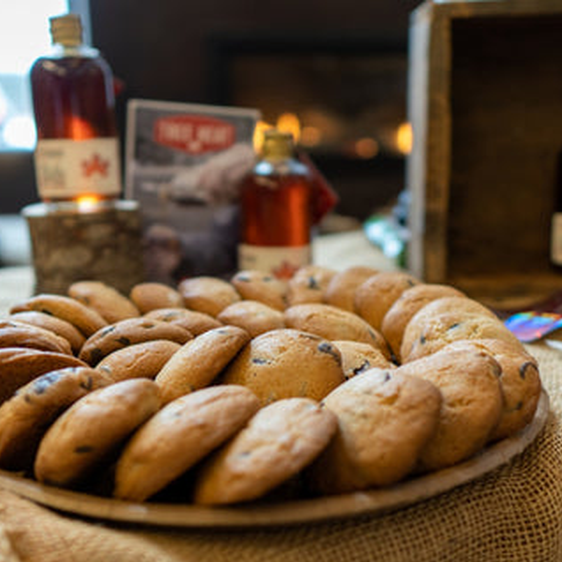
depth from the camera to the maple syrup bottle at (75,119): 30.6 inches
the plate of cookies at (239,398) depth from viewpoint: 18.9 inches
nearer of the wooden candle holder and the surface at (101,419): the surface at (101,419)
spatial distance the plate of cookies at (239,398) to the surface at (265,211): 15.2 inches
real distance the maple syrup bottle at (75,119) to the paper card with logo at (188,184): 5.3 inches
